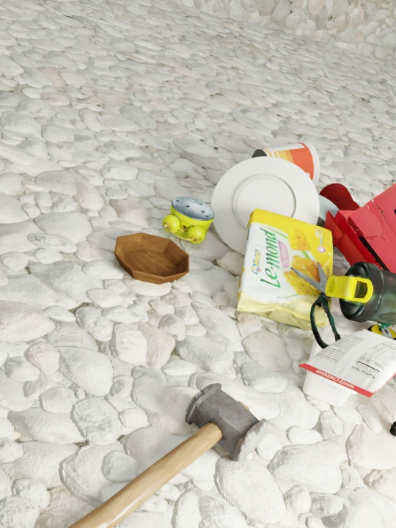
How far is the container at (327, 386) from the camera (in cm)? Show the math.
Opposite edges: (312, 343), (352, 394)
Real span across the line of sight ≈ 9.9 cm
Span in pixels = √((352 − 312)² + (394 − 343)²) = 65 px
Focal length ≈ 670 px
Depth = focal length × real span / span in pixels = 670 × 9.9 / 65 = 102.0 cm
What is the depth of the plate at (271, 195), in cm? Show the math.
Opposite edges: (213, 226), (314, 184)
Real span across the line of sight ≈ 20.9 cm
Span in pixels = √((314 − 213)² + (226 − 184)²) = 109 px
Depth = focal length × real span / span in pixels = 670 × 20.9 / 109 = 128.5 cm
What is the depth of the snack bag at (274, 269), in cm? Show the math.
Opposite edges: (298, 219), (270, 318)
Real span across the line of sight ≈ 18.0 cm
Span in pixels = √((298 − 270)² + (318 − 219)²) = 103 px
Depth = focal length × real span / span in pixels = 670 × 18.0 / 103 = 117.1 cm
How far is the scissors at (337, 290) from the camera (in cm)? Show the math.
Opposite edges: (291, 268), (395, 339)
Real span across the line of sight ≈ 20.5 cm
Span in pixels = √((395 − 291)² + (339 − 268)²) = 126 px
Depth = focal length × real span / span in pixels = 670 × 20.5 / 126 = 109.0 cm
